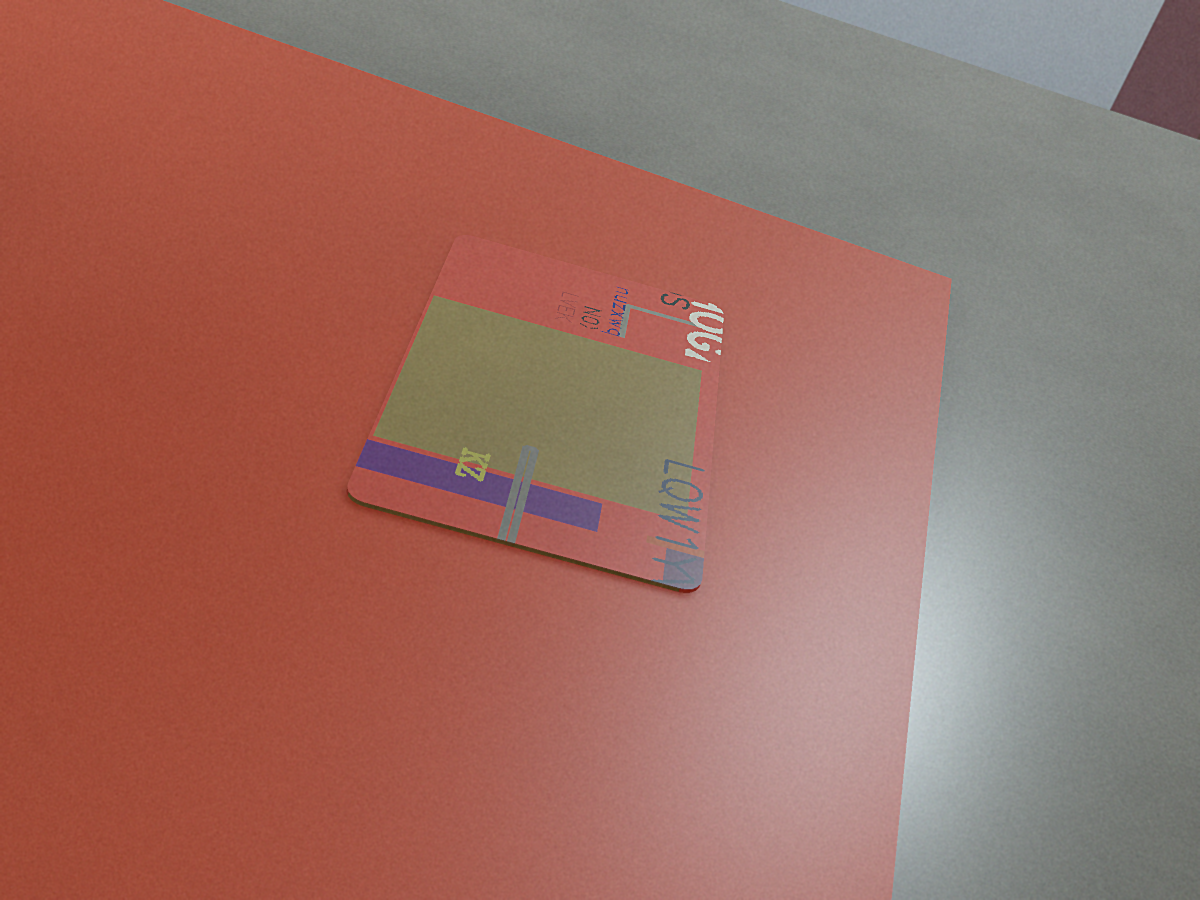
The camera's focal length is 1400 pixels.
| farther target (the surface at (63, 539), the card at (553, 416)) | card at (553, 416) |
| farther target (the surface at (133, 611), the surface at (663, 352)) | surface at (663, 352) |
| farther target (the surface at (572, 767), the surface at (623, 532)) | surface at (623, 532) |
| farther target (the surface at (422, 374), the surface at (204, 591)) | surface at (422, 374) |
